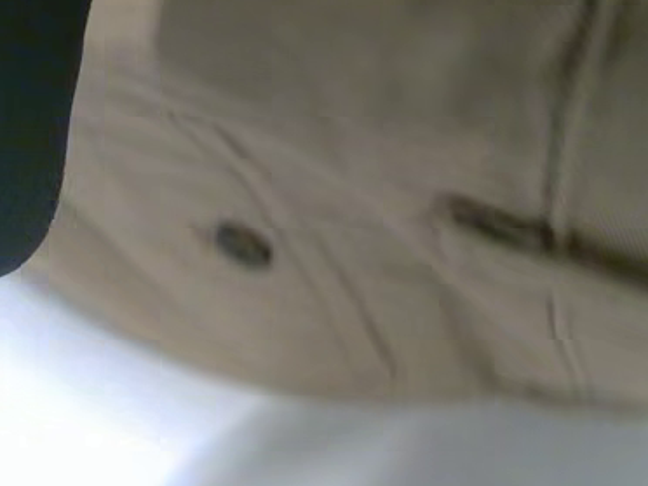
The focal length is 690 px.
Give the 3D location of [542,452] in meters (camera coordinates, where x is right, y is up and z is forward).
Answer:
(0.129, -0.123, 0.405)

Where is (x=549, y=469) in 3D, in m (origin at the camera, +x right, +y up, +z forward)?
(0.132, -0.132, 0.399)

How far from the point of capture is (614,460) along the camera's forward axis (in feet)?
1.326

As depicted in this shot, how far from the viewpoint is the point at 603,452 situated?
0.407 m

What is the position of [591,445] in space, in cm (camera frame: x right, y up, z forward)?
(16.1, -12.1, 40.9)

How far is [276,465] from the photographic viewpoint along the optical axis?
0.380 meters

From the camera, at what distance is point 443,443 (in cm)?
40.3

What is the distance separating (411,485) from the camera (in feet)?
1.266

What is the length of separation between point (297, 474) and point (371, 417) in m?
0.054

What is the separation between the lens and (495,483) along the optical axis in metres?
0.392

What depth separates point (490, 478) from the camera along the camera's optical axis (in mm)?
393

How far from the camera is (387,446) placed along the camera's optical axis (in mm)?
398

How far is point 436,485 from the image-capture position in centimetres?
38.8
